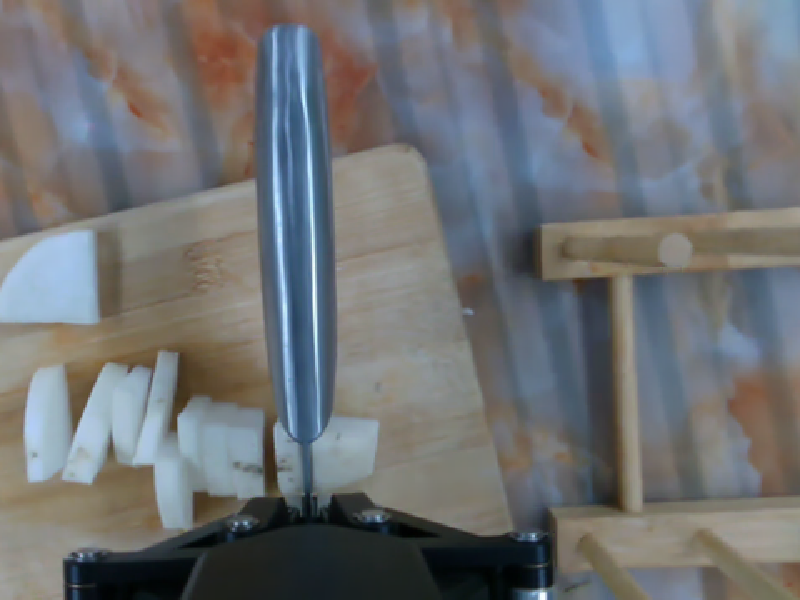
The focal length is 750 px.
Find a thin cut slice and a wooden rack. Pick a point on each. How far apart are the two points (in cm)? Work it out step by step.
Thin cut slice: pixel (47, 414), depth ≈ 27.3 cm
Wooden rack: pixel (732, 534), depth ≈ 29.3 cm
Difference across the image ≈ 26.3 cm
Depth difference = 29.3 − 27.3 = 2.0 cm
Distance = √(difference across the image² + depth difference²) = √(26.3² + 2.0²) = 26.4 cm
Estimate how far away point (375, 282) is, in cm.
28.8
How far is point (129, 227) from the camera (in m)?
0.293
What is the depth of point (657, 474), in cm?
30.6
